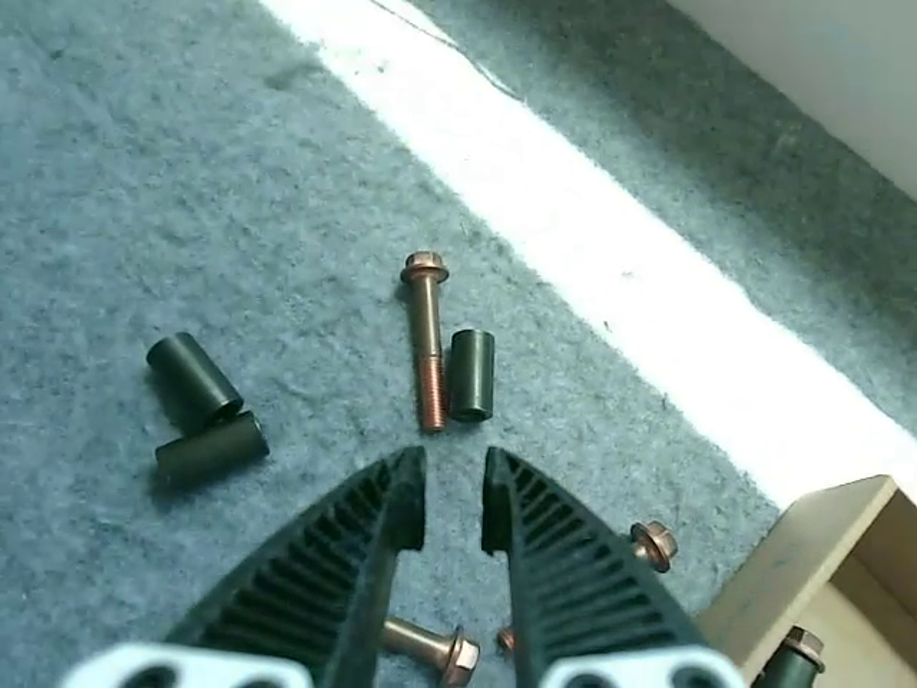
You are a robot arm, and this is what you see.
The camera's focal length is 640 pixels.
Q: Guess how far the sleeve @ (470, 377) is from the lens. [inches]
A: approximately 10.0 inches
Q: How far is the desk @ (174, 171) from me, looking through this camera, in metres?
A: approximately 0.276 metres
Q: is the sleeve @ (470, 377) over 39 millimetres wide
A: nope
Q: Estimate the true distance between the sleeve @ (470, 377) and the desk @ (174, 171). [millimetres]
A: approximately 155 millimetres
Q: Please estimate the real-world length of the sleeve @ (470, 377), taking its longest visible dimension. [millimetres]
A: approximately 36 millimetres
